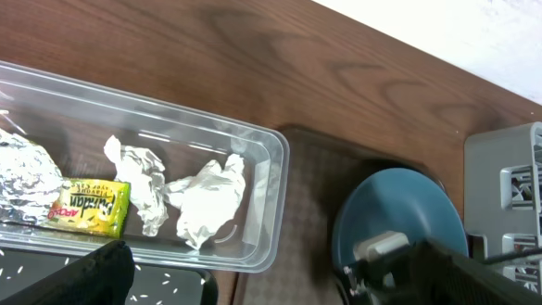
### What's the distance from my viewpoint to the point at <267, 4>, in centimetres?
44.3cm

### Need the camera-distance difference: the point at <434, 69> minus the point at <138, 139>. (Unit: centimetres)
18.6cm

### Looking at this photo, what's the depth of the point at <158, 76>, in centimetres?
36.9cm

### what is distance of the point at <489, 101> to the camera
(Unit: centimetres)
56.2cm

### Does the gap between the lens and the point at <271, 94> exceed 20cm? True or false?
true

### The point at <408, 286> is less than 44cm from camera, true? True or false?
true

